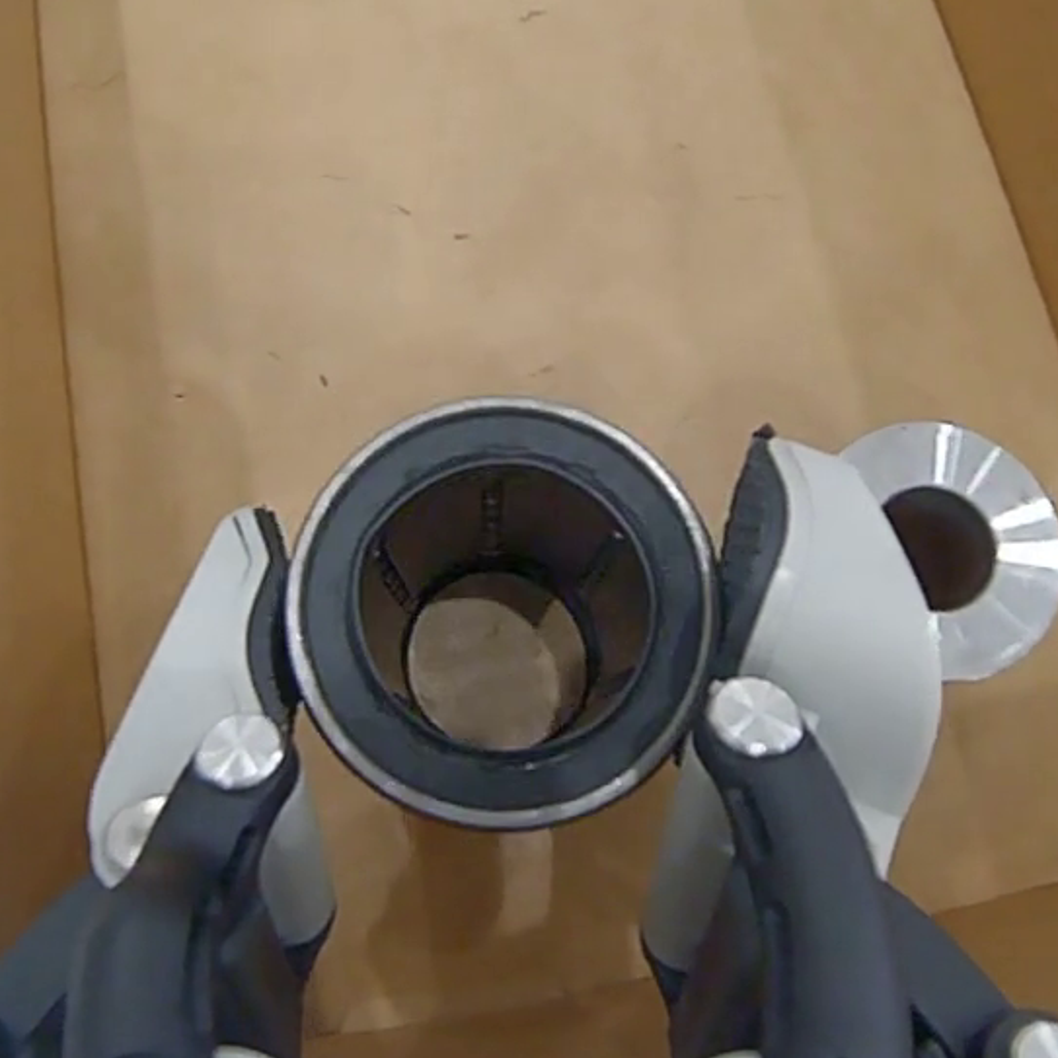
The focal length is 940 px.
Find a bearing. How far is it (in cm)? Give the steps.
Location: (402, 751)
Opposite edges: (501, 400), (501, 831)
Size in the image = 831 - 400 = 431 px
Real size ≈ 5.0 cm
Depth = focal length · real size / size in the image = 940 · 5.0 / 431 = 10.9 cm
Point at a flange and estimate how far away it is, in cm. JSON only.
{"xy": [1010, 546], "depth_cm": 13.2}
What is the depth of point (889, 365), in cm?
19.2
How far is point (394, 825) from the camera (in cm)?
16.9
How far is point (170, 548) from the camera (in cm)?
17.9
